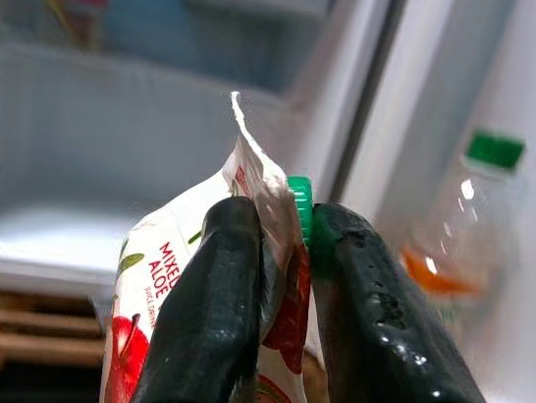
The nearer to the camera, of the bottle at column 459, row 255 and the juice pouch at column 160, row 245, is the juice pouch.
